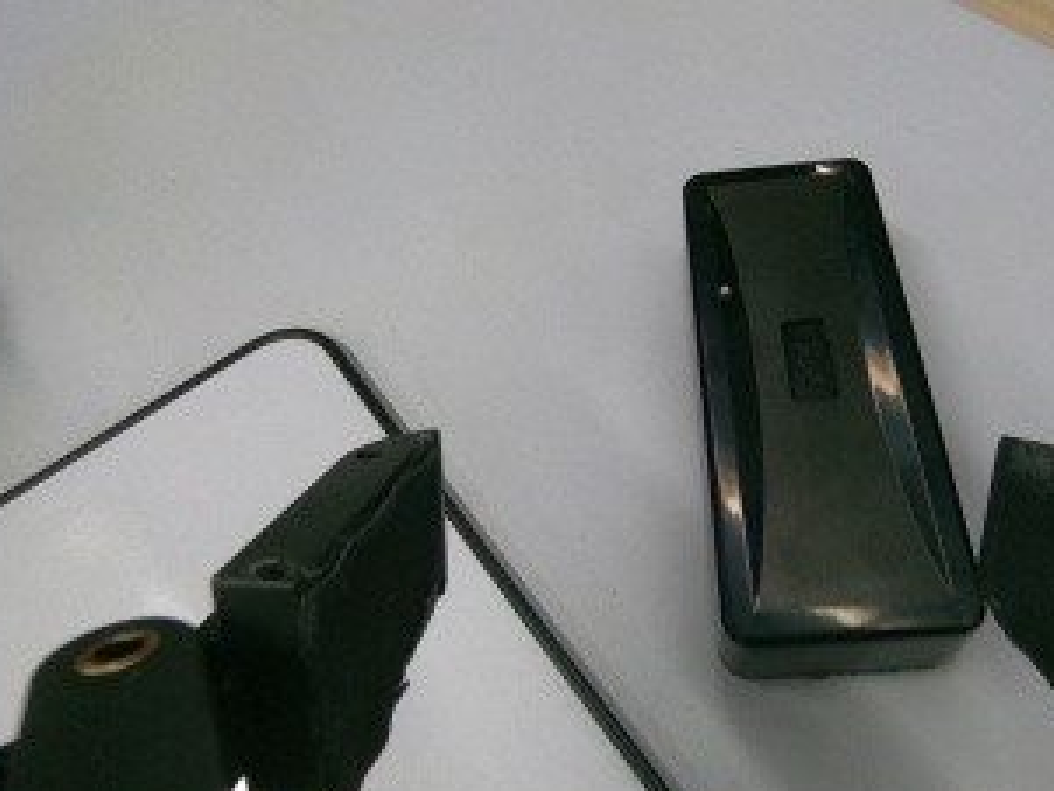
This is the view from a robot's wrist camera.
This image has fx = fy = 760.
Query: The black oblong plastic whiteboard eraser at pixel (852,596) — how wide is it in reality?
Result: 4.6 centimetres
